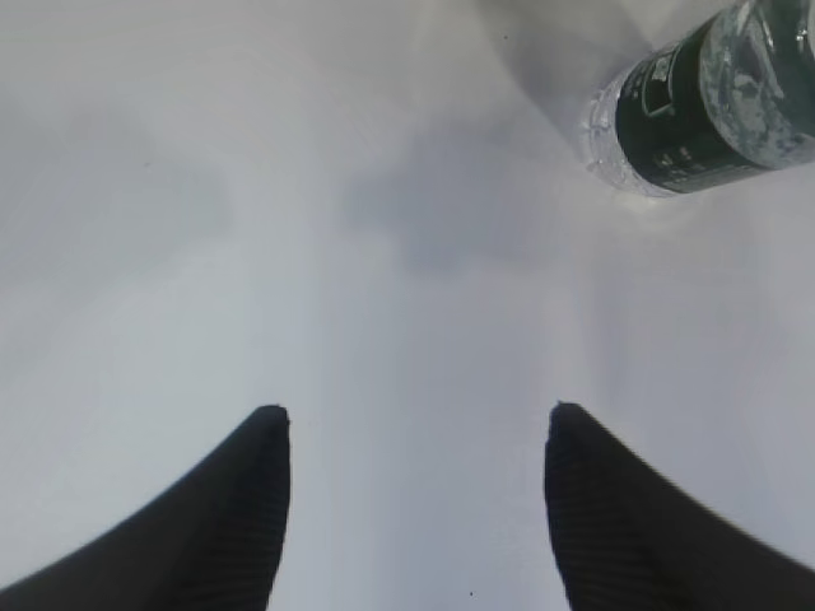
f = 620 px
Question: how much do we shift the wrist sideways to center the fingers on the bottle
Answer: Estimate: 3.5 inches right.

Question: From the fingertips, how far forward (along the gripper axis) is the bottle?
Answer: 3.8 inches from the fingertips.

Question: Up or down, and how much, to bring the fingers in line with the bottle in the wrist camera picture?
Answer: 2.1 inches up in the tool frame.

